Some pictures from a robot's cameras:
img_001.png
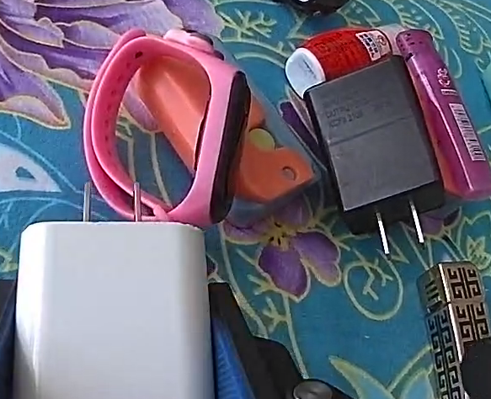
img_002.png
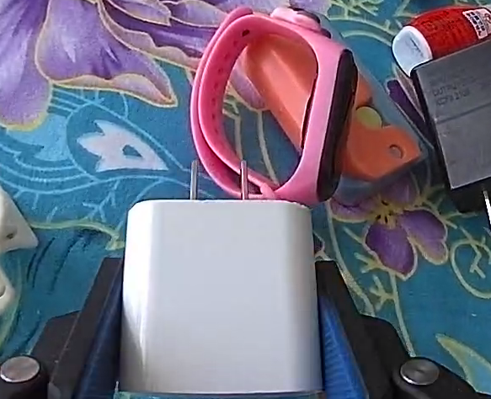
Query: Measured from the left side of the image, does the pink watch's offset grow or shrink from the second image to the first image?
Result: shrink
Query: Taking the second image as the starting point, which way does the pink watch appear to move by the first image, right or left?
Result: left
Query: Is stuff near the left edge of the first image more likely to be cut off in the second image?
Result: no
